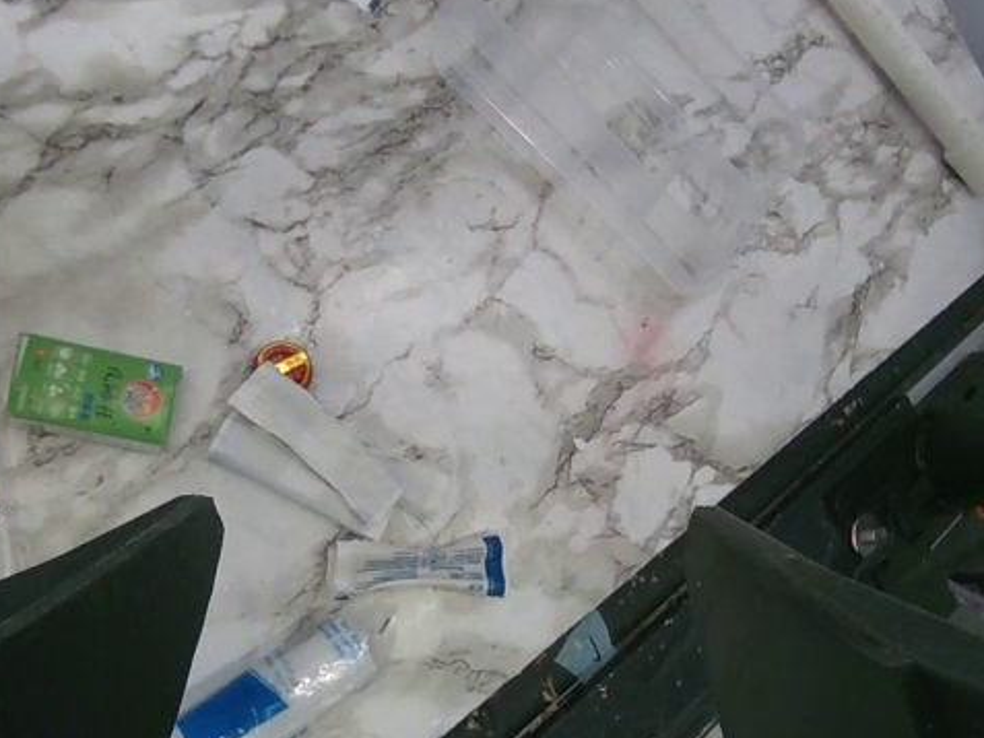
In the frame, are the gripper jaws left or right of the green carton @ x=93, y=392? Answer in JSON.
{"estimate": "right"}
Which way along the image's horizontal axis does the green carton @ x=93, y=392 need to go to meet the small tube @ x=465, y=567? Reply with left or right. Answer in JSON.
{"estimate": "right"}
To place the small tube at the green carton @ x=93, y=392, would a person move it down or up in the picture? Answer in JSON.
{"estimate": "up"}
